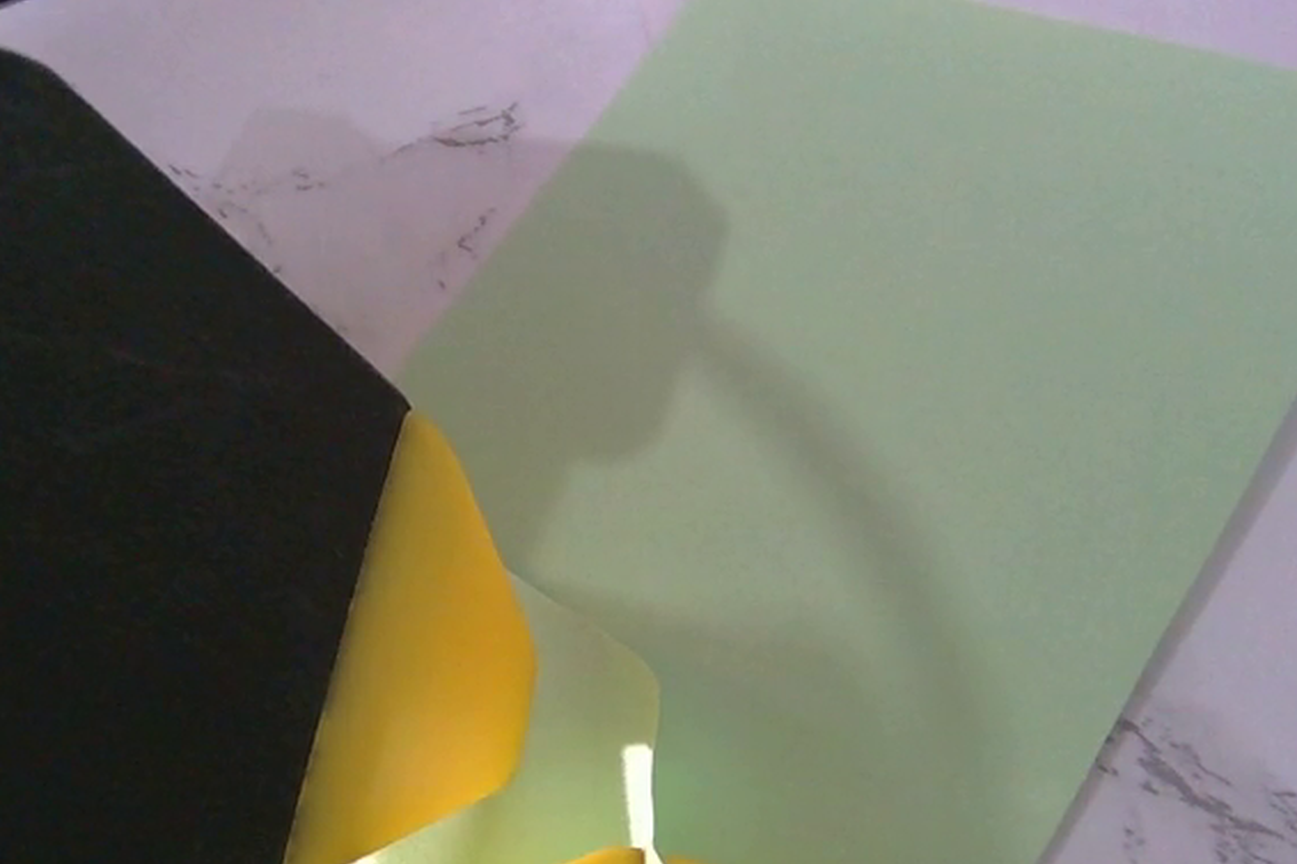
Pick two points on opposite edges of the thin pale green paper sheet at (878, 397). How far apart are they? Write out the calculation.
Actual span ≈ 9.8 cm
Edge pixels: (535, 205), (1195, 575)
Apparent span = √((1195 - 535)² + (575 - 205)²) = 757 px
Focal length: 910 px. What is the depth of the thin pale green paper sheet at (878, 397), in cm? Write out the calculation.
Depth = focal length × actual span / apparent span = 910 × 9.8 / 757 = 11.8 cm
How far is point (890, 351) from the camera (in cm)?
11.4
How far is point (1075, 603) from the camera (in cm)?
10.0
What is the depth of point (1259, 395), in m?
0.10
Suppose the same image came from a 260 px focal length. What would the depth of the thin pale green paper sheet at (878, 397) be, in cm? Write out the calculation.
Depth = focal length × actual span / apparent span = 260 × 9.8 / 757 = 3.4 cm
